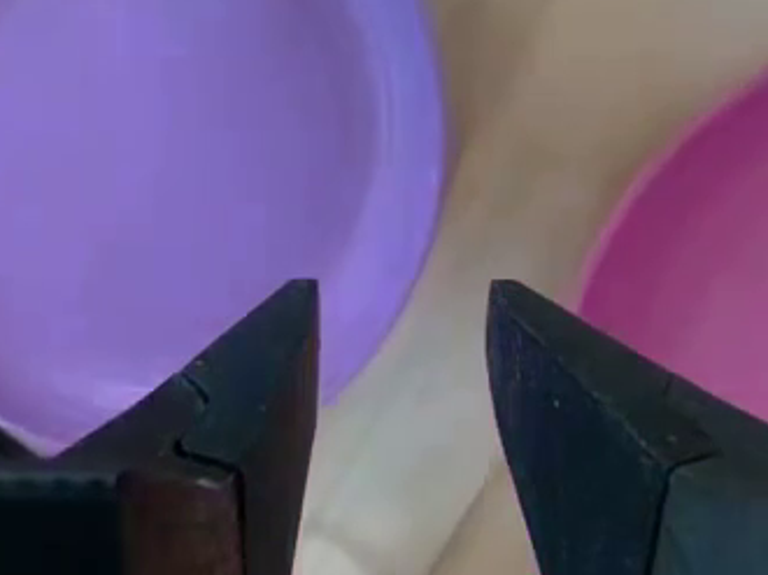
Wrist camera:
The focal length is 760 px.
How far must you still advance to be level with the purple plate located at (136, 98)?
about 13.1 centimetres
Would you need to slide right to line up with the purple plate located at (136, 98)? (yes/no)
no
